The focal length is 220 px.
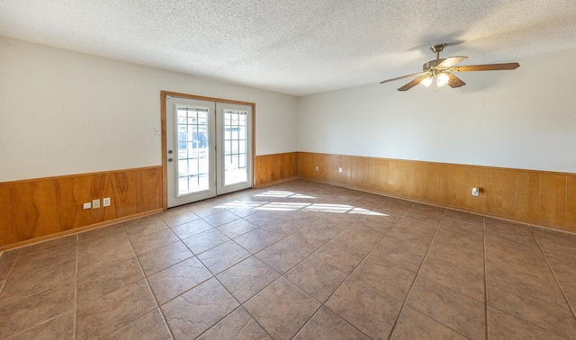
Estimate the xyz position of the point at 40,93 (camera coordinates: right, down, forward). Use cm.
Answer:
(-307, -94, 273)

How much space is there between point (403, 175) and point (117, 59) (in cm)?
543

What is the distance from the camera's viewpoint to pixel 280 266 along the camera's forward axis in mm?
2273

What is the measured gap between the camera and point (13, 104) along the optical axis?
2592 mm

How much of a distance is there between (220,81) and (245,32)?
7.57 ft

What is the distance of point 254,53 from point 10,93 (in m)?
2.89

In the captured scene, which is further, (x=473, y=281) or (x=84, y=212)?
(x=84, y=212)

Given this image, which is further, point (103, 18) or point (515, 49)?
point (515, 49)

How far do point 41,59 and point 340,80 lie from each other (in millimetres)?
4548

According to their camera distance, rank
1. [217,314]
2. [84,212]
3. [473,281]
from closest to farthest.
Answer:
[217,314] < [473,281] < [84,212]

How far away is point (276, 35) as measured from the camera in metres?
2.52

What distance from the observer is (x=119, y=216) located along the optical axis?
11.3 feet

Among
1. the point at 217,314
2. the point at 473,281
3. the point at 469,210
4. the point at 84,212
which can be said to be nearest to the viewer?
the point at 217,314

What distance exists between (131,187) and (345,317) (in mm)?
3576

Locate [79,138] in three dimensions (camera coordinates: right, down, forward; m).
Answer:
(-2.87, -0.43, 3.05)

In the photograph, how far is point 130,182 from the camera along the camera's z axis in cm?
353

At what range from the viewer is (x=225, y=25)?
90.4 inches

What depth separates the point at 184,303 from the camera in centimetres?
178

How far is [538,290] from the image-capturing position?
76.2 inches

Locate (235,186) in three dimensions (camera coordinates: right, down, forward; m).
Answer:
(-1.22, 0.39, 5.14)

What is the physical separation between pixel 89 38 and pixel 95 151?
1.48 meters

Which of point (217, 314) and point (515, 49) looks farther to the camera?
point (515, 49)

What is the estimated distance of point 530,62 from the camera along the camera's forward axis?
10.6ft
